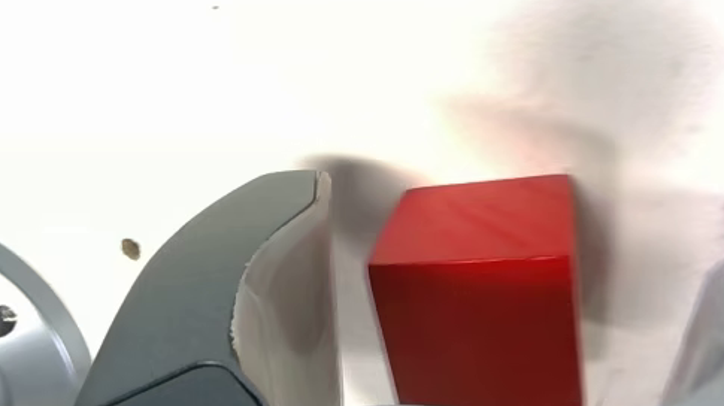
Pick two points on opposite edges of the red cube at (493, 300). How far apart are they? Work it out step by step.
Physical size ≈ 3.9 cm
Edge pixels: (377, 305), (576, 297)
Apparent size = √((576 − 377)² + (305 − 297)²) = 199 px
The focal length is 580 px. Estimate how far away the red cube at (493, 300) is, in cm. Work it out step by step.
Distance = focal length × physical size ÷ apparent size = 580 × 3.9 ÷ 199 = 11.4 cm
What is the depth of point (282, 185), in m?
0.109
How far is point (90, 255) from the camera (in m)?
0.207
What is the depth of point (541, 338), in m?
0.115
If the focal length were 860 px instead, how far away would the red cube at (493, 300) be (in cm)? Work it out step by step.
Distance = focal length × physical size ÷ apparent size = 860 × 3.9 ÷ 199 = 16.9 cm
